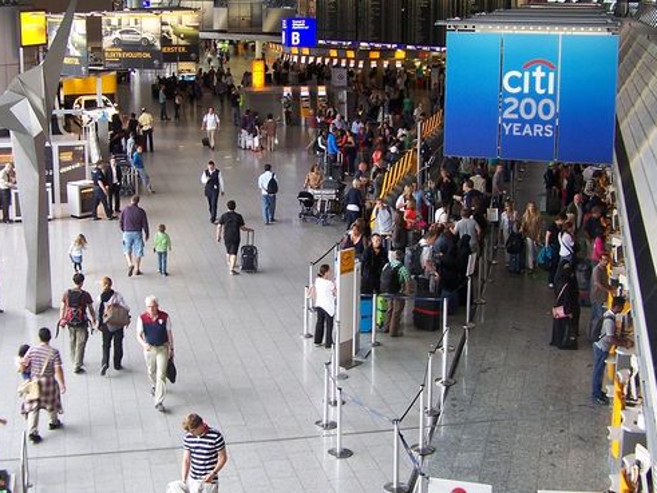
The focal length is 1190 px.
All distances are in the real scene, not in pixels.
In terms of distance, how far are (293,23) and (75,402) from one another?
3930cm

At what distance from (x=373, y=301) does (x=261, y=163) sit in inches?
719

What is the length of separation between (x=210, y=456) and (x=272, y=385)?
4.46 meters

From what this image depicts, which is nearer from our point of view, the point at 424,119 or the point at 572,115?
the point at 572,115

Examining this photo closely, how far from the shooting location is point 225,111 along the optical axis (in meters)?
49.8

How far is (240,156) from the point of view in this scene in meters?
35.0

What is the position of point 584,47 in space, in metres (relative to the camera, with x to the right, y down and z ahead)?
(3.10, -2.42, 14.49)

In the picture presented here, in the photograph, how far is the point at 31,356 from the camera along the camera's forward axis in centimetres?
1201

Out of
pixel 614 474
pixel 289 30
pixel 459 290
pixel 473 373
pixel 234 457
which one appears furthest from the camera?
pixel 289 30

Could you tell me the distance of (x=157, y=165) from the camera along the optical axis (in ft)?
108

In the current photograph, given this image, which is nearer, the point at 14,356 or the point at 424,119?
the point at 14,356

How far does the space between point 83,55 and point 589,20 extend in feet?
84.9

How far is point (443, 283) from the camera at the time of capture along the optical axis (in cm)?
1695

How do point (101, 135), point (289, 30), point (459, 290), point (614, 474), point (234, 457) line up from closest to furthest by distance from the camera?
point (614, 474)
point (234, 457)
point (459, 290)
point (101, 135)
point (289, 30)

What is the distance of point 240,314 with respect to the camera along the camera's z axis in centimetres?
1707

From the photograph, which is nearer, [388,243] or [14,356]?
[14,356]

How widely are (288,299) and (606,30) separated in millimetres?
6348

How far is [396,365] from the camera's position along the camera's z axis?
14864 mm

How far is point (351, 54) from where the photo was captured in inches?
2332

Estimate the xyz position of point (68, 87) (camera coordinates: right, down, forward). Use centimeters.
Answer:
(-1056, -647, 4801)

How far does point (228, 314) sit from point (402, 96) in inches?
1192

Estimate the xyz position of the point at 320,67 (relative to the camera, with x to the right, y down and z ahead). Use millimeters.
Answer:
(-424, -9488, 62782)

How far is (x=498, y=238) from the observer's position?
893 inches
